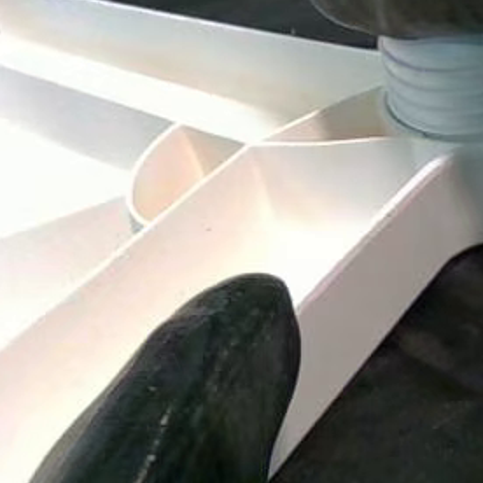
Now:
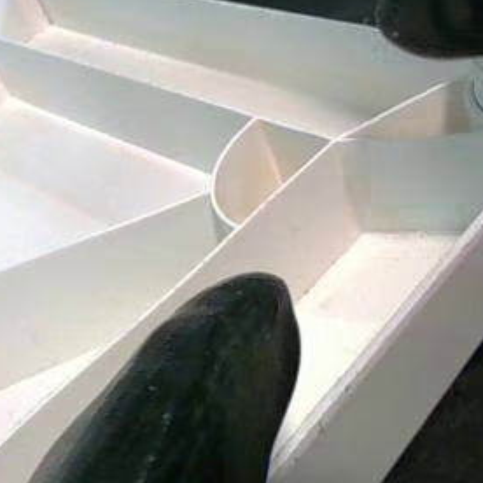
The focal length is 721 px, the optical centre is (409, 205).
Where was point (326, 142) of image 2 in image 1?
[242, 146]
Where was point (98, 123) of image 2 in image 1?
[31, 127]
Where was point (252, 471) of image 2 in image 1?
on the gripper
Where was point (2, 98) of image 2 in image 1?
out of view
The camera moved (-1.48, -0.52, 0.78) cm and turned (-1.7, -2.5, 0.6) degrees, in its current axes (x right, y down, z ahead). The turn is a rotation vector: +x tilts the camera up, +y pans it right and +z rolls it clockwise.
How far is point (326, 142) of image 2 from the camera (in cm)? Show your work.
Match in image 1: (242, 146)
Lens distortion: small
Corrected for the turn = (242, 146) rotated by (1.7, 2.5, -0.6) degrees = (274, 127)
Disparity in x = 274 − 326 = -52 px
Pixels from centre = 274 − 409 = -135 px
Depth = (focal length × move right − pixels from centre × move ahead) / disparity = (721 × (-1.48) − (-135) × 0.78) / (-52) = (-1067.08 − (-105.3)) / (-52) = -961.78 / (-52) = 18.5 cm
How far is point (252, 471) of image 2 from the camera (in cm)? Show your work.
Match in image 1: it moves with the camera, so can't triangulate
Depth ≈ 8.0 cm
